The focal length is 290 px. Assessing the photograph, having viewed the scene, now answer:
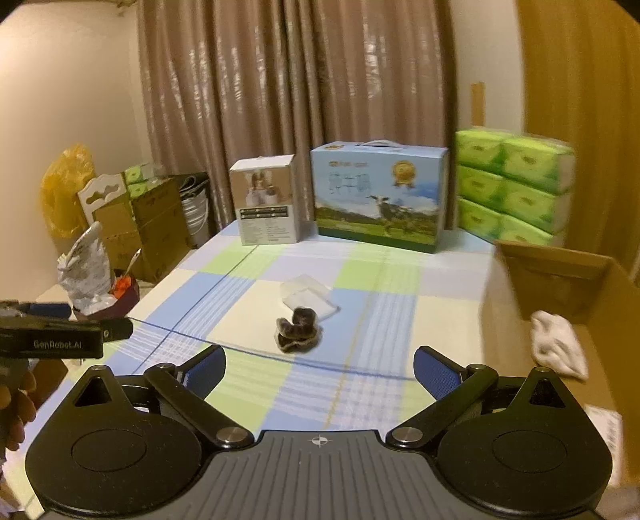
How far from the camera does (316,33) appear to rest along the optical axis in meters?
1.100

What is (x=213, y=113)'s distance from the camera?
4.540 ft

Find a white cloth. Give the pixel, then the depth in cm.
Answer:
(558, 343), 28.1 cm

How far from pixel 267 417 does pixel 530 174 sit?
1.930 ft

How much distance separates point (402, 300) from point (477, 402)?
40.9 cm

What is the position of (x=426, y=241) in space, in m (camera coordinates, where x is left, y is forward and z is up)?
(-0.216, 0.574, 0.073)

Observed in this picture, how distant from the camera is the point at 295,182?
0.622m

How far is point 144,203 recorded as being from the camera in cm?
106.7

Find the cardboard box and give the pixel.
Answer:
[559, 267]

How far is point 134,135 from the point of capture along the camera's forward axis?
1567 mm

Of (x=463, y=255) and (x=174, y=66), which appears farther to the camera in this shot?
(x=174, y=66)

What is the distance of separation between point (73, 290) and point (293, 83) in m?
1.340

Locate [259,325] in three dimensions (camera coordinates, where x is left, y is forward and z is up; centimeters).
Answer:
(9.0, 44.7, -7.1)

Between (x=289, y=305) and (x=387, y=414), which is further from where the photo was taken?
(x=289, y=305)

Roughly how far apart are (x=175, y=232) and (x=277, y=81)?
897mm

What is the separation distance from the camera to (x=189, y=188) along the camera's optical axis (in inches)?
55.43

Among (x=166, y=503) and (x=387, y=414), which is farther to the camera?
(x=387, y=414)

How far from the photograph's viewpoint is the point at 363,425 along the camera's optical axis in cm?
29.1

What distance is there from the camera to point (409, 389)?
32.5 centimetres

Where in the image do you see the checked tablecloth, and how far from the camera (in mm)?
[384,288], 499 mm
